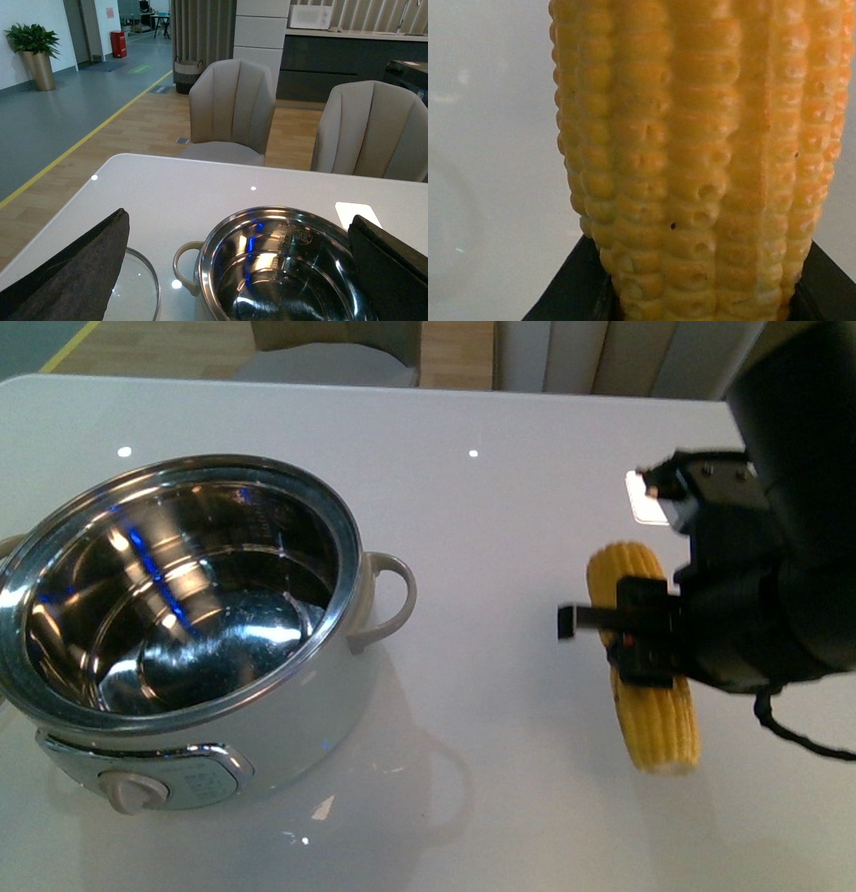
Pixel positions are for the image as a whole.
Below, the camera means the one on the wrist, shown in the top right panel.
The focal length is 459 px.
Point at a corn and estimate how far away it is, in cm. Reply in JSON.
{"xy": [703, 52], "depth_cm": 6.0}
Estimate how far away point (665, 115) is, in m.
0.062
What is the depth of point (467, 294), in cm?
22.2
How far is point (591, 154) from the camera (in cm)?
6.7
